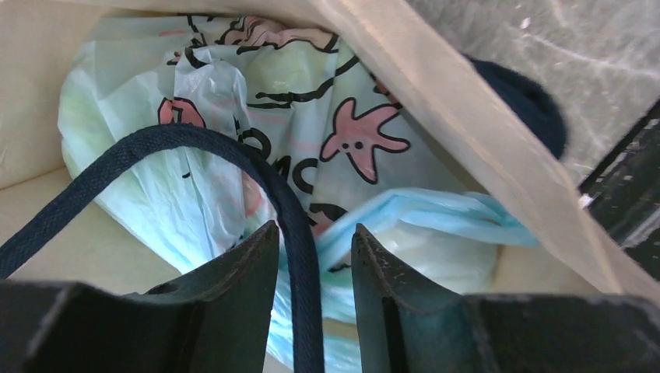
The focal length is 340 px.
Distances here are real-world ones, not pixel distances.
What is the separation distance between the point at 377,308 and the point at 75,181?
0.576 ft

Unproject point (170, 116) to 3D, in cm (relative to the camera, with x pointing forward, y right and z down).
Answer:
(18.7, -8.9, -4.1)

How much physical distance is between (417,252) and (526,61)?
22.7cm

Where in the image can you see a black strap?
(117, 160)

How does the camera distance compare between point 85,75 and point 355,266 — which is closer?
point 355,266

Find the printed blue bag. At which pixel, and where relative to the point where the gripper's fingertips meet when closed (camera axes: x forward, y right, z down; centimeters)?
(233,101), offset (3.7, -4.7, -6.6)

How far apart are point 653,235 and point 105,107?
470 millimetres

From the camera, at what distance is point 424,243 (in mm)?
185

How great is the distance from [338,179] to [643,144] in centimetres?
30.2

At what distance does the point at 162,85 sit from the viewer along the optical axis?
0.19 m

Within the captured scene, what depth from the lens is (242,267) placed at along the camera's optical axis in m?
0.09

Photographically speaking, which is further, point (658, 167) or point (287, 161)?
point (658, 167)

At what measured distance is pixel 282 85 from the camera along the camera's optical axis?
0.684 ft

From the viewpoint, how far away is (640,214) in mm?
320

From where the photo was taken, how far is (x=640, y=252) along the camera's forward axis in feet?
1.08

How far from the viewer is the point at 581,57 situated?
290 millimetres

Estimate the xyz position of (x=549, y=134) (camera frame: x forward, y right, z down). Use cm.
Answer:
(9.1, 6.0, -1.5)

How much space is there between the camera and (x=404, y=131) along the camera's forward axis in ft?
0.67

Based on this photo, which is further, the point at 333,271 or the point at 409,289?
the point at 333,271
